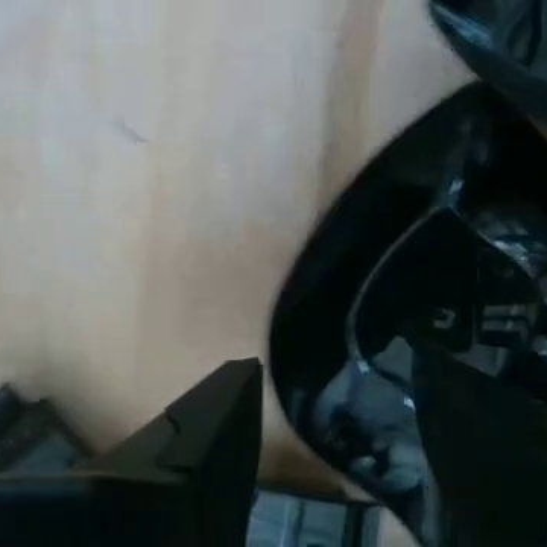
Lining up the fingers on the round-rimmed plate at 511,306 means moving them 1.9 inches right and 0.2 inches up.
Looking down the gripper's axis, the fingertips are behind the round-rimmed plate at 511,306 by 0.7 inches.
